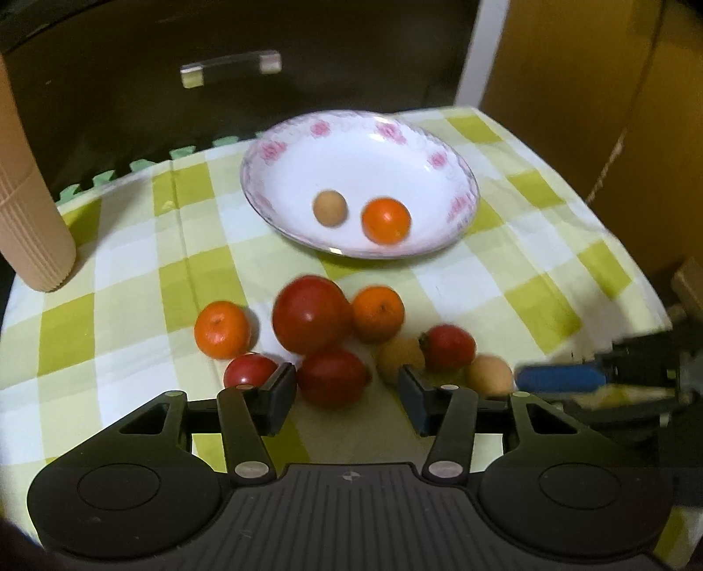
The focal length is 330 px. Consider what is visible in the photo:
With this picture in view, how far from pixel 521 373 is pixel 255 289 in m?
0.177

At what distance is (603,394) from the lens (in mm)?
181

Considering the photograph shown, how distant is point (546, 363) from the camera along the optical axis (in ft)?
0.645

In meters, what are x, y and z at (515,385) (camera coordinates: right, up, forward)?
(0.100, -0.054, 0.176)

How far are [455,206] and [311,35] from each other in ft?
0.703

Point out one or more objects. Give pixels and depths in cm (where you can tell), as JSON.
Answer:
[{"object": "oval tomato", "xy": [332, 376], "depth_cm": 14.9}, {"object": "big tomato", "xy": [312, 314], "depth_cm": 16.1}, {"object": "tan longan", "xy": [490, 376], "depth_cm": 16.7}, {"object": "ribbed pink cylinder", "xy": [31, 220]}, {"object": "flowered white plate", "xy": [360, 145], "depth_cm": 28.6}]

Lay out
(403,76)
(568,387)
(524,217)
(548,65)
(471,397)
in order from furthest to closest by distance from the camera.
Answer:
(548,65) → (403,76) → (524,217) → (568,387) → (471,397)

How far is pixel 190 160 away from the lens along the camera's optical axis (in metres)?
0.269

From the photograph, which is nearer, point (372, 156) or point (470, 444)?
point (470, 444)

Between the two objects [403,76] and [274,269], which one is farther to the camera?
[403,76]

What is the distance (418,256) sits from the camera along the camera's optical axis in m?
0.234

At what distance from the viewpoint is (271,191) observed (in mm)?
235

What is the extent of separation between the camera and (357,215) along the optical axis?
241mm

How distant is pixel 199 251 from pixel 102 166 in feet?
0.604

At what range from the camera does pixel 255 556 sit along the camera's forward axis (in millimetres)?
38

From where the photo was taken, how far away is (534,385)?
0.172m

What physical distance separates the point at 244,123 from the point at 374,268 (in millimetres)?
212

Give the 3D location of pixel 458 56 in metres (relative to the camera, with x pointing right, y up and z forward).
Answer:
(0.130, 0.287, 0.299)
